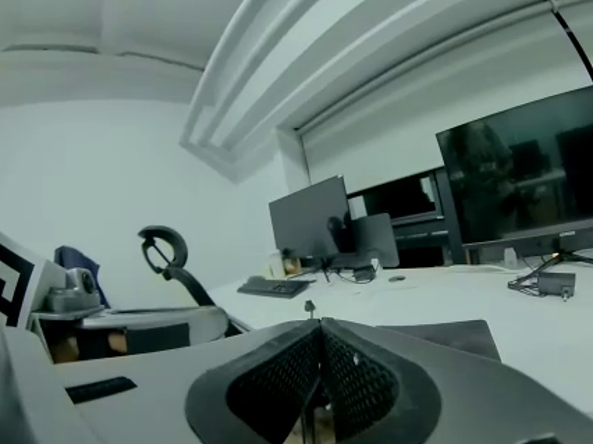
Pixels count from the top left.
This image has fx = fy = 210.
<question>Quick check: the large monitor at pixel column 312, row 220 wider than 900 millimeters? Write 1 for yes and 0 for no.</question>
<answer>0</answer>
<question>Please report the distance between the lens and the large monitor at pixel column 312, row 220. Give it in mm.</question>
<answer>1033 millimeters</answer>
